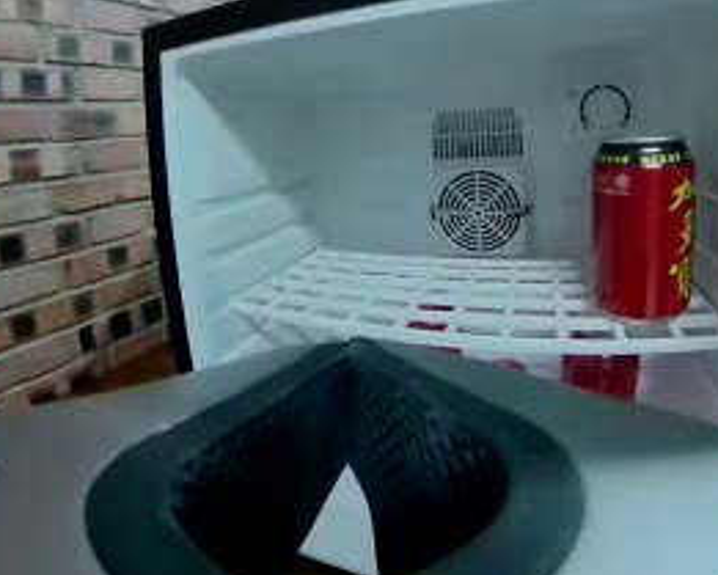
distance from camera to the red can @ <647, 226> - 21 cm.
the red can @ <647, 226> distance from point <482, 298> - 13 cm.
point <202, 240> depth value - 30 cm.
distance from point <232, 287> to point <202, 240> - 5 cm.
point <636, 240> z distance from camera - 22 cm.
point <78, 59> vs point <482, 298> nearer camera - Point <482, 298>.
